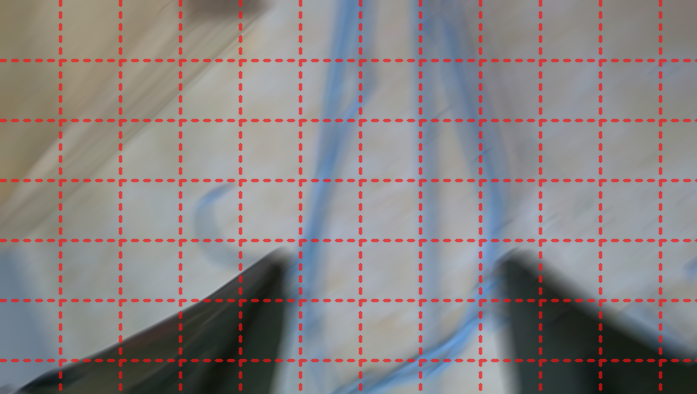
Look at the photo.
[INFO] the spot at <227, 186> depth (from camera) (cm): 43.2
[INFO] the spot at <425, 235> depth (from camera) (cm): 31.4
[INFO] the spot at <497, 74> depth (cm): 26.2
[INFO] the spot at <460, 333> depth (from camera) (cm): 31.9
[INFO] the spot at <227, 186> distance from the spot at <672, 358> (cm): 37.5
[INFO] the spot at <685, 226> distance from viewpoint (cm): 22.4
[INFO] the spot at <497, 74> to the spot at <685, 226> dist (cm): 10.0
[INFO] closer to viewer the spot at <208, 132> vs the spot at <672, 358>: spot at <672, 358>
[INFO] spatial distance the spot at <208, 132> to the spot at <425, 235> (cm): 19.0
